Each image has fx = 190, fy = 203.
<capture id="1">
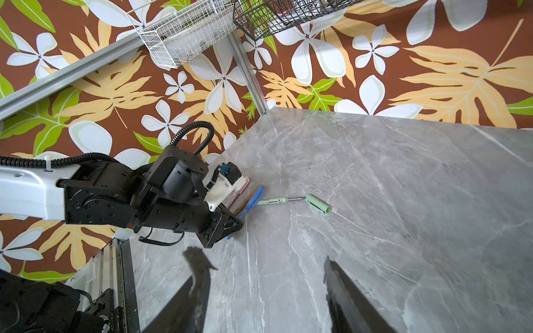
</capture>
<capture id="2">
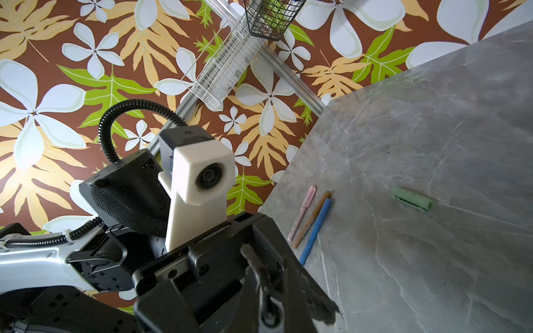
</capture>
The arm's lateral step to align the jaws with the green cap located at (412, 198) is twenty centimetres right.
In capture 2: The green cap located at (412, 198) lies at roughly twenty-six centimetres from the camera.
